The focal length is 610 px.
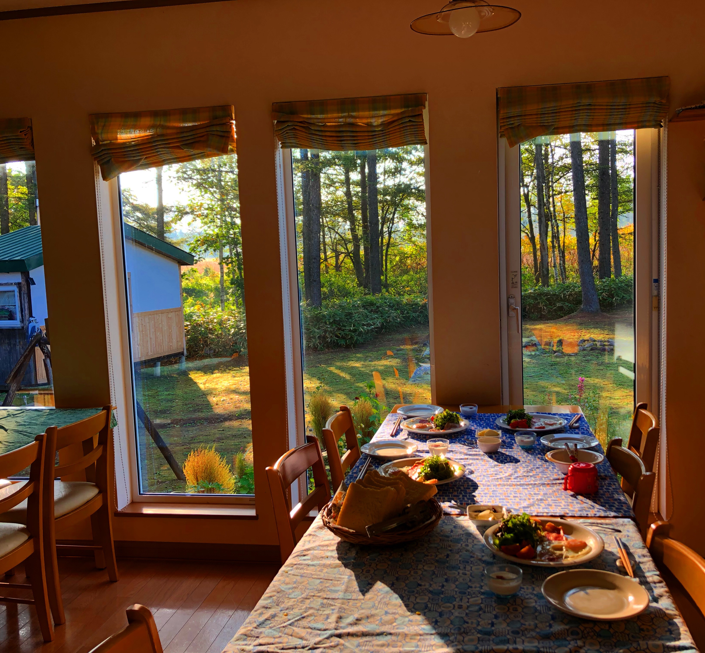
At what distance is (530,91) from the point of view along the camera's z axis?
2834 mm

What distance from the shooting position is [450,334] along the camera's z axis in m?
3.03

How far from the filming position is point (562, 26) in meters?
2.81

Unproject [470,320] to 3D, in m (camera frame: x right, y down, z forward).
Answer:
(0.59, -0.03, 3.00)

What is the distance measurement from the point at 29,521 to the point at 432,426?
5.51ft

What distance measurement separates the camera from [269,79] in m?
3.04

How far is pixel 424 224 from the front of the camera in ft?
10.3

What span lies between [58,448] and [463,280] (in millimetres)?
1986

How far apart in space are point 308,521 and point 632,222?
222 centimetres

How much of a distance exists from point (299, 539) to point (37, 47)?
286cm

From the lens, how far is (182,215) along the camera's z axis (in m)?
3.34

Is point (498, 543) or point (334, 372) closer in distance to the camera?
point (498, 543)

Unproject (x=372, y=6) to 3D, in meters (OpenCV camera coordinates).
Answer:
(0.10, -1.54, 2.93)

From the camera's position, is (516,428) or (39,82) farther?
(39,82)

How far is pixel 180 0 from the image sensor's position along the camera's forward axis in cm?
306

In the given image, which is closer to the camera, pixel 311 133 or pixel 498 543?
pixel 498 543

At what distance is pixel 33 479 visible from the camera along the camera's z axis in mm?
2424

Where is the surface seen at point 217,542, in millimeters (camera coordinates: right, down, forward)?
(-714, 1145, 3217)

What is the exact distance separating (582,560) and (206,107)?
2719mm

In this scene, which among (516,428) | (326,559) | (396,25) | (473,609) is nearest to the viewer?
(473,609)

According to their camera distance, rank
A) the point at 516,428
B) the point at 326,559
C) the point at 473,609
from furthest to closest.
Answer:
the point at 516,428 → the point at 326,559 → the point at 473,609

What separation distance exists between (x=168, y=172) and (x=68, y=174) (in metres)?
0.51

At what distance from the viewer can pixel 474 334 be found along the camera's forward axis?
3.01 metres
